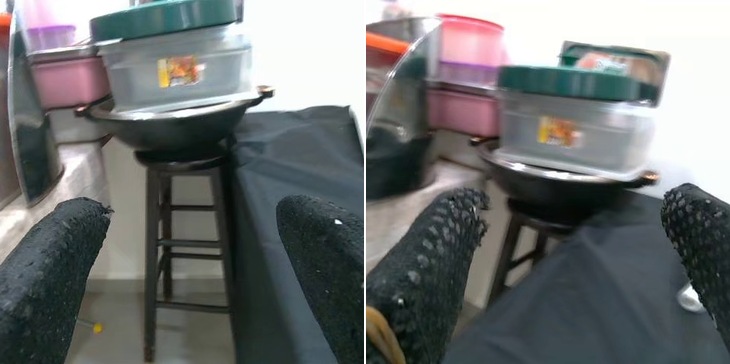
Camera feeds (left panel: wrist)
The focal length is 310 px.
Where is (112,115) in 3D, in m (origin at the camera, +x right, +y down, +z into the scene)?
(-0.144, -0.137, 0.640)

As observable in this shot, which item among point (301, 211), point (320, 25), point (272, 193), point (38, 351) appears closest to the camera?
point (38, 351)

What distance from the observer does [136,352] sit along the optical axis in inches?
37.67

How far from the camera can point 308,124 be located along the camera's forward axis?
73.9 cm

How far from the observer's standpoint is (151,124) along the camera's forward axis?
0.604m

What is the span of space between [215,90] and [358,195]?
36.0 centimetres

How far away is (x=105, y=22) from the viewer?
58.9cm

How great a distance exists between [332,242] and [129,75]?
656mm

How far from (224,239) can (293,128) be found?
29.5 cm

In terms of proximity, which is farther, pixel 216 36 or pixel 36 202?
pixel 216 36

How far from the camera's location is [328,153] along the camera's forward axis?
57.5 cm

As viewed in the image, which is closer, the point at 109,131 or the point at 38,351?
the point at 38,351

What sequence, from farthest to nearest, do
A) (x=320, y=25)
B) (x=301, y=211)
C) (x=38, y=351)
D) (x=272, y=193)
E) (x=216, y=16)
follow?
(x=320, y=25)
(x=216, y=16)
(x=272, y=193)
(x=301, y=211)
(x=38, y=351)

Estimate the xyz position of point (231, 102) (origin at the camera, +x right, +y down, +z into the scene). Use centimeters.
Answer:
(9.8, -15.8, 63.4)

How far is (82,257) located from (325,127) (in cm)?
72.2

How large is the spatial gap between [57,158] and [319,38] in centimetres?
71.5

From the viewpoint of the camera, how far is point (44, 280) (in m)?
0.061

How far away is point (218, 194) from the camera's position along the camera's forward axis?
0.694 meters

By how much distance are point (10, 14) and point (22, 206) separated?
12.12 inches

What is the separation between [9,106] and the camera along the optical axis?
0.444m

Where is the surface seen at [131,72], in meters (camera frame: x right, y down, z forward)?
(-0.107, -0.231, 0.661)

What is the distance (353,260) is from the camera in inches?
2.62
